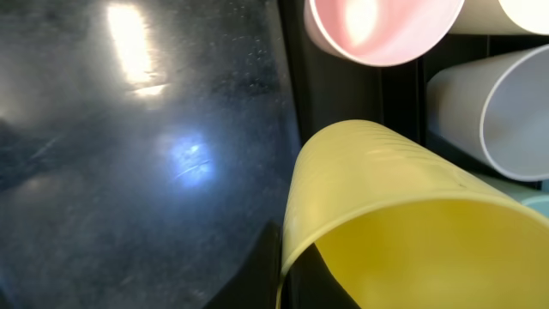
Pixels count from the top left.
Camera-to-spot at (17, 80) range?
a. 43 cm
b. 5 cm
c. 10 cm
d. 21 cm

d.

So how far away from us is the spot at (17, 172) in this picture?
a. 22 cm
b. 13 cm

a.

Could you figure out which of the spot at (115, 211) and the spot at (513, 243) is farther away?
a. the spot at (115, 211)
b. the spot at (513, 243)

a.

